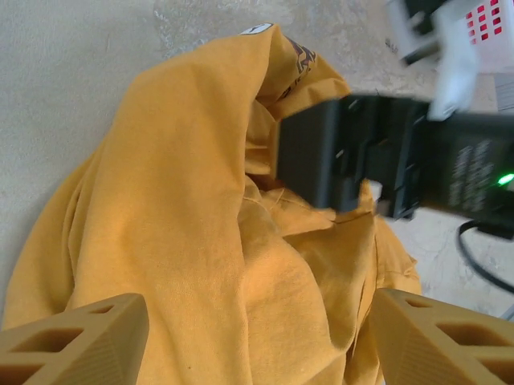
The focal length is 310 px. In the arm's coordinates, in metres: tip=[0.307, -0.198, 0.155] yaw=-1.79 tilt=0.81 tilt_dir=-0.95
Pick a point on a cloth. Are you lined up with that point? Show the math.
Cloth: at (258, 282)
Where the gripper would land if it went straight down: (176, 275)
Gap right in the image ≈ 0.043 m
Gap up in the image ≈ -0.007 m
Image right, in the arm's axes = (cos(yaw), sin(yaw)) = (cos(-1.79), sin(-1.79)) = (-0.217, -0.976)
Image up, in the arm's axes = (-sin(yaw), cos(yaw)) = (0.976, -0.217)
Move = gap right × image right + gap up × image up = 0.043 × (-0.217, -0.976) + (-0.007) × (0.976, -0.217) = (-0.016, -0.040) m
Goal = tip + move = (0.307, -0.198) + (-0.016, -0.040) = (0.291, -0.238) m
Distance to move = √((-0.016)² + (-0.040)²) = 0.043 m
Lined up (within 0.02 m)? 0.043 ≥ 0.02, so no
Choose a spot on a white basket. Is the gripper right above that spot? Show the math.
White basket: at (490, 20)
Where the gripper would land if it went straight down: (176, 275)
Gap right in the image ≈ 0.348 m
Gap up in the image ≈ 0.255 m
Image right, in the arm's axes = (cos(yaw), sin(yaw)) = (cos(-1.79), sin(-1.79)) = (-0.217, -0.976)
Image up, in the arm's axes = (-sin(yaw), cos(yaw)) = (0.976, -0.217)
Move = gap right × image right + gap up × image up = 0.348 × (-0.217, -0.976) + 0.255 × (0.976, -0.217) = (0.173, -0.395) m
Goal = tip + move = (0.307, -0.198) + (0.173, -0.395) = (0.480, -0.593) m
Distance to move = √(0.173² + (-0.395)²) = 0.431 m
Lined up (within 0.02 m)? 0.431 ≥ 0.02, so no
